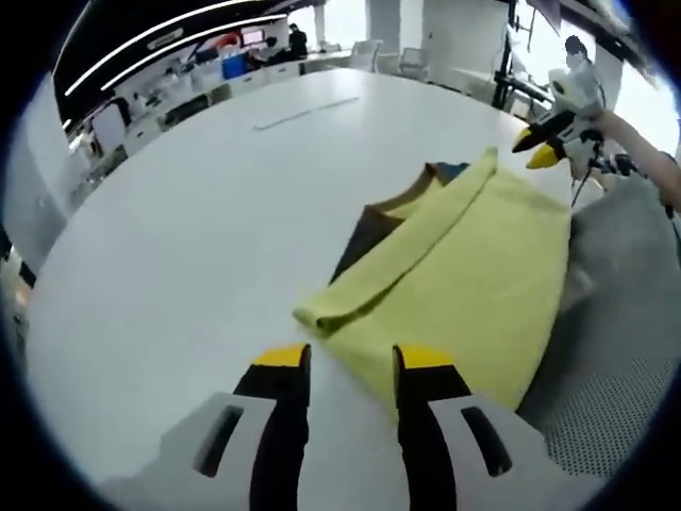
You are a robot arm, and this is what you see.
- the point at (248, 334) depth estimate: 15.9 centimeters
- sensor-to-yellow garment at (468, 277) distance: 17.3 centimeters
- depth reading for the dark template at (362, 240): 20.7 centimeters
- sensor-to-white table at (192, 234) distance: 22.9 centimeters
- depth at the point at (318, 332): 15.4 centimeters
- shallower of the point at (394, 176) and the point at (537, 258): the point at (537, 258)
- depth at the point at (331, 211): 23.8 centimeters
